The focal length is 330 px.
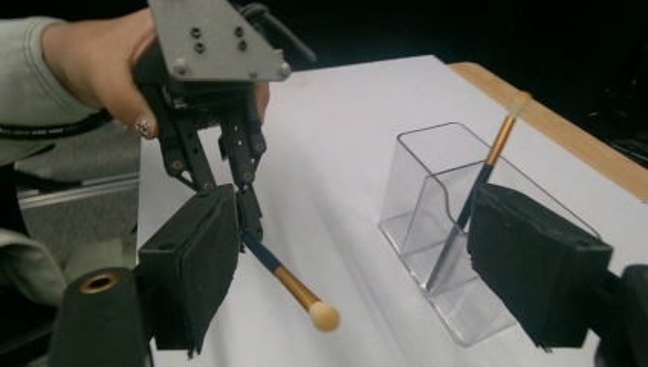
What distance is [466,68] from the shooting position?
636 mm

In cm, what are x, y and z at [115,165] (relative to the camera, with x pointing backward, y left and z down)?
(-135.9, 85.5, -7.2)

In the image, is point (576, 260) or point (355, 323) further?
point (355, 323)

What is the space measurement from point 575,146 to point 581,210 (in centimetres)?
16.1

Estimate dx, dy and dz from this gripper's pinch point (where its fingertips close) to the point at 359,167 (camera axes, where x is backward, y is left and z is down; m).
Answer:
(-0.270, -0.033, -0.025)

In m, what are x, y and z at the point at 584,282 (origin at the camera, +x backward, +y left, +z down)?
(-0.064, -0.051, 0.019)

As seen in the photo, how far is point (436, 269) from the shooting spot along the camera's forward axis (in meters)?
0.24

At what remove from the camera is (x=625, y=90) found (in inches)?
57.01

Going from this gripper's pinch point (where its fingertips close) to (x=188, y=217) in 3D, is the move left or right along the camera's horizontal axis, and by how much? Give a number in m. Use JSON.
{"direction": "left", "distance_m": 0.039}

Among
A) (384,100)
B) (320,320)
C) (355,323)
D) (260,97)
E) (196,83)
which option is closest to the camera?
(320,320)

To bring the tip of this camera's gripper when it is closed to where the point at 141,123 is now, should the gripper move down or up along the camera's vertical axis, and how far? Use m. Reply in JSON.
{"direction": "up", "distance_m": 0.041}

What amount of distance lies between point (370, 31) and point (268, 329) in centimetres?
102.2

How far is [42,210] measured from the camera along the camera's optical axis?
3.838ft

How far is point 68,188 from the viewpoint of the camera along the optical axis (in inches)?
48.75

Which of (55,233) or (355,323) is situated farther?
(55,233)

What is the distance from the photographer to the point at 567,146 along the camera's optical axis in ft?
1.50

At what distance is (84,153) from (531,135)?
160.2cm

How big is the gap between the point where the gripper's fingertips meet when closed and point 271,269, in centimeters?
8.5

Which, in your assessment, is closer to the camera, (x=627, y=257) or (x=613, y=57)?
(x=627, y=257)

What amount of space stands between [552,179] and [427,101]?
20.2 centimetres

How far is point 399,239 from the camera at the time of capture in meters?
0.28

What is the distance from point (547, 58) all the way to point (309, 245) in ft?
4.94

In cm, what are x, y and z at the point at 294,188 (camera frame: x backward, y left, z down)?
(-35.2, 3.1, 0.6)

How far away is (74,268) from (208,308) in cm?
37.9

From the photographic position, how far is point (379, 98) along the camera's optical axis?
50.2 cm

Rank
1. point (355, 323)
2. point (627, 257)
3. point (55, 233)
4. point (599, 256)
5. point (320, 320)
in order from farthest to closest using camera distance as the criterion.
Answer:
point (55, 233), point (627, 257), point (355, 323), point (320, 320), point (599, 256)

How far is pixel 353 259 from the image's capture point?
11.45 inches
